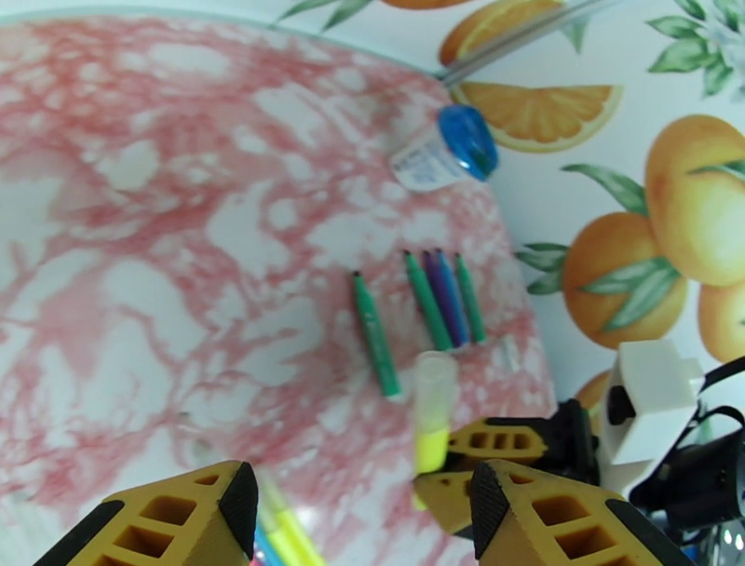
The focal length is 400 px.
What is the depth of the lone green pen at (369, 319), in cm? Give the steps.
Real size ~ 11.9 cm
Edges: (355, 271), (392, 396)
Apparent size = sqrt((392 - 355)**2 + (396 - 271)**2) = 130 px
Distance = focal length * real size / apparent size = 400 * 11.9 / 130 = 36.6 cm
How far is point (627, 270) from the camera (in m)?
0.60
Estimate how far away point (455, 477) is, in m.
0.17
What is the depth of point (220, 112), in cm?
29.8
